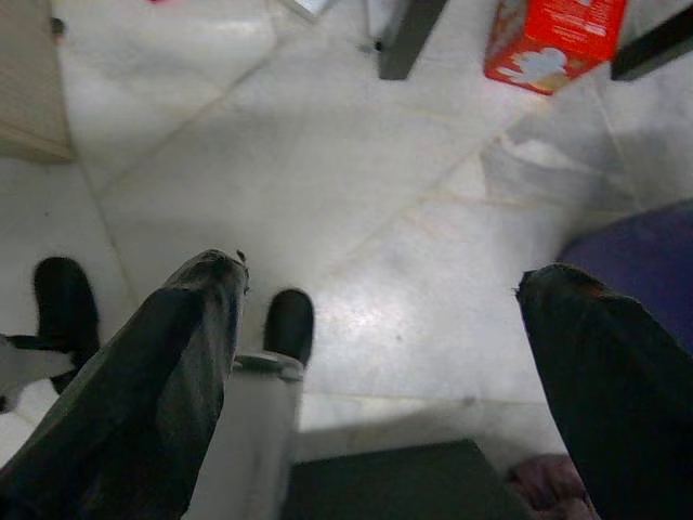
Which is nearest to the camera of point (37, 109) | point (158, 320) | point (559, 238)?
point (158, 320)

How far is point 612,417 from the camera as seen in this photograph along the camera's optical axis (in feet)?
0.23

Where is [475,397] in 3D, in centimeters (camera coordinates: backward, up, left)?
(-65.4, -21.1, -19.2)

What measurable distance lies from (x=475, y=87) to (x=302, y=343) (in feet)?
1.47

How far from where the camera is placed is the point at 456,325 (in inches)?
26.09

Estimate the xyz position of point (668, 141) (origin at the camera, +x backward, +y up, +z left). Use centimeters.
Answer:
(-68.5, 17.9, -50.3)

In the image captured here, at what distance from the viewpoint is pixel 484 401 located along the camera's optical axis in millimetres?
657

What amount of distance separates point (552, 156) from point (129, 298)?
2.146ft

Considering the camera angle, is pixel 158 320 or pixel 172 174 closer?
pixel 158 320

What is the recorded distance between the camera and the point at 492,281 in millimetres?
669

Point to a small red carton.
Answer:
[554, 41]

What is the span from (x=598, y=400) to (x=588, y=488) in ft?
0.06

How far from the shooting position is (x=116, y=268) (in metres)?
0.61

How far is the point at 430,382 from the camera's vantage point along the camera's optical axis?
657 mm

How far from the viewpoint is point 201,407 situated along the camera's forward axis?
7.3 cm

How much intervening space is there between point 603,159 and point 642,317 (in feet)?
2.34

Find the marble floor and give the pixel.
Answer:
(357, 195)

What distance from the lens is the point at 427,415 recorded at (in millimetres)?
658
